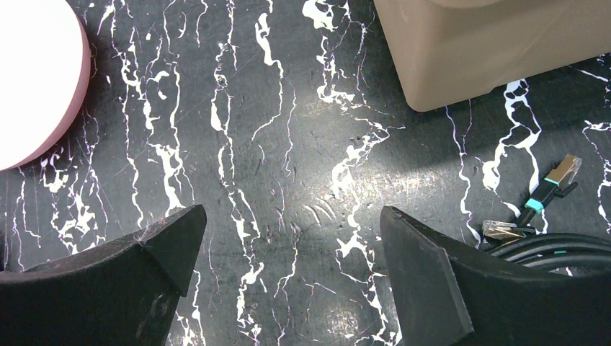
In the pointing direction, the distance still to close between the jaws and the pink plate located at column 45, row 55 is 23 cm.
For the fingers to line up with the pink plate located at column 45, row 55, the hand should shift 26 cm to the left.
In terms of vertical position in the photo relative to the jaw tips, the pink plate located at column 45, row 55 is further up.
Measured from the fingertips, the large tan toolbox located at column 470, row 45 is 11 cm away.
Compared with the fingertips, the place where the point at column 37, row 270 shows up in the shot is lower.
